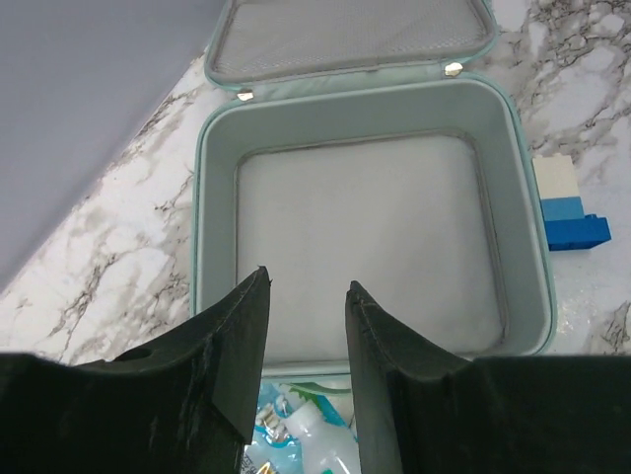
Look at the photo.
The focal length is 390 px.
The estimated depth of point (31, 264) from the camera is 0.41 m.
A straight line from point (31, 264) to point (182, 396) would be 0.44 m long.
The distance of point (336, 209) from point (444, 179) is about 0.11 m.
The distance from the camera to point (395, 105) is 0.33 m.
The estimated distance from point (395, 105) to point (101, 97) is 0.29 m.
